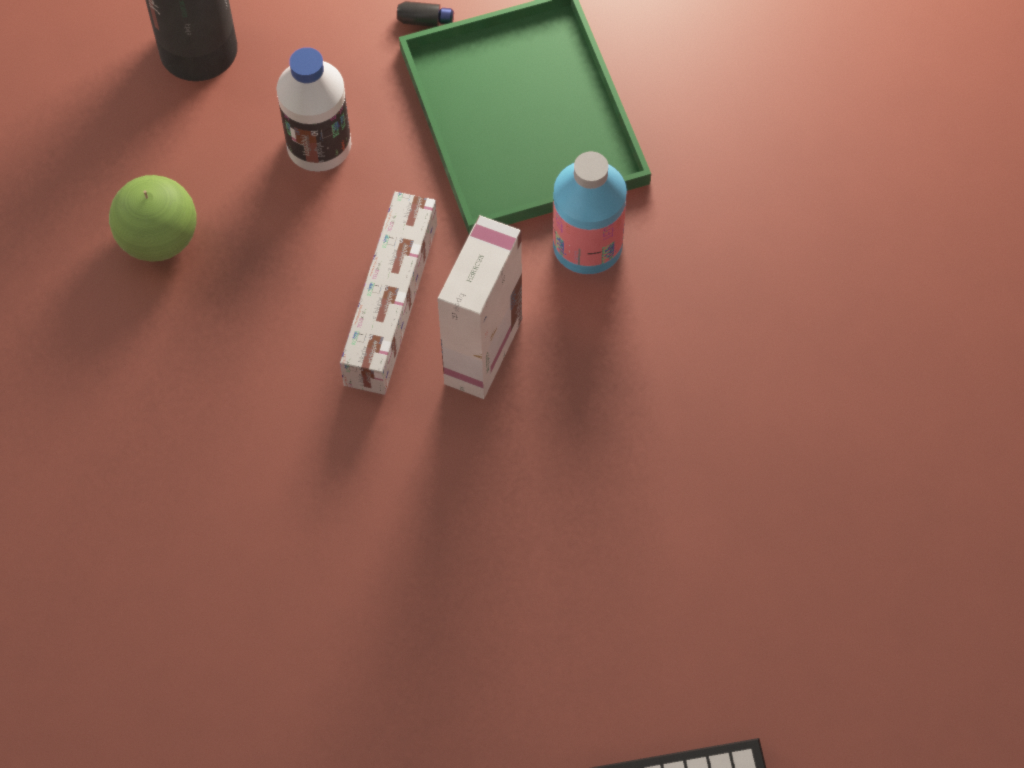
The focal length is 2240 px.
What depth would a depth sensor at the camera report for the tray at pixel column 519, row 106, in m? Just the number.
2.13
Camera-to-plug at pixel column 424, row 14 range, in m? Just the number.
2.16
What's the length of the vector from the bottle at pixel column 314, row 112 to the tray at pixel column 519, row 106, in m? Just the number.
0.22
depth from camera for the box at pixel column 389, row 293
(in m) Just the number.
1.99
